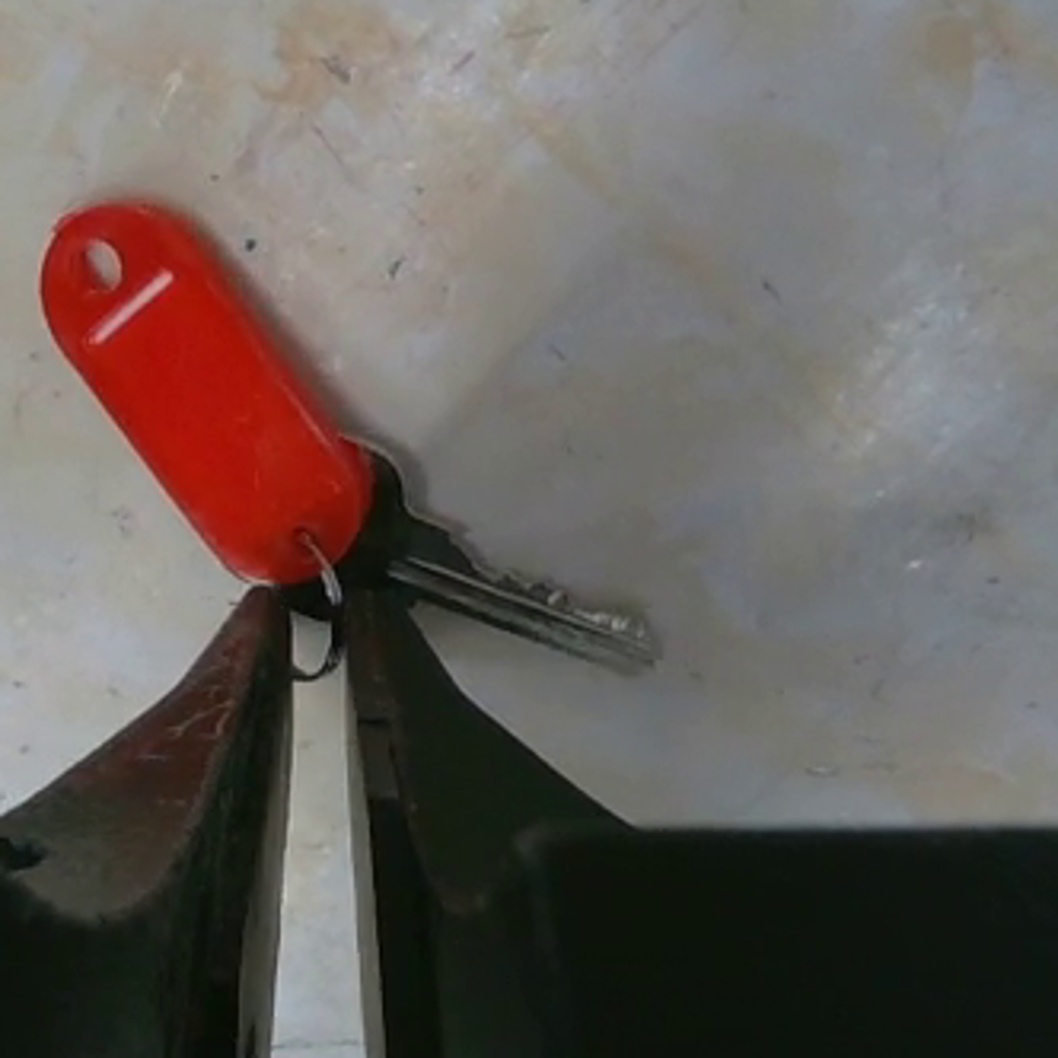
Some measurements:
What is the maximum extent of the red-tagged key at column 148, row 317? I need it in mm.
49
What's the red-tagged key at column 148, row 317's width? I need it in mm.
21
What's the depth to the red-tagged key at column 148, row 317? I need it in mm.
139
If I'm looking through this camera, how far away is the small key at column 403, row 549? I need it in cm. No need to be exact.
14
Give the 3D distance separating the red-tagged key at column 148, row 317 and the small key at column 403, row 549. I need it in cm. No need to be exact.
4
